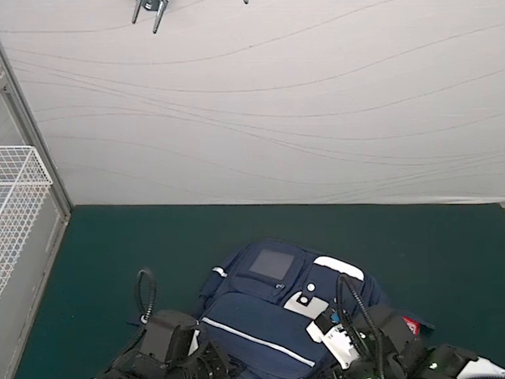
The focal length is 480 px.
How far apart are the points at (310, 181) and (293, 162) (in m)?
0.07
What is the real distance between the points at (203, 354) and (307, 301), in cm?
29.3
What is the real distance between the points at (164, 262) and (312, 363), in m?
0.49
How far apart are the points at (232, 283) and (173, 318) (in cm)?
34.3
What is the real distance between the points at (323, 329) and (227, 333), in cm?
20.9
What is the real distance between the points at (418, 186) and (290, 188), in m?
0.33
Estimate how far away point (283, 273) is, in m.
1.01
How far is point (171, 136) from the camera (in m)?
1.10
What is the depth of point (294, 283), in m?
0.99
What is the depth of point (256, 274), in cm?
101.6
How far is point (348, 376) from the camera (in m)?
0.72
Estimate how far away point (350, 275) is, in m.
1.02
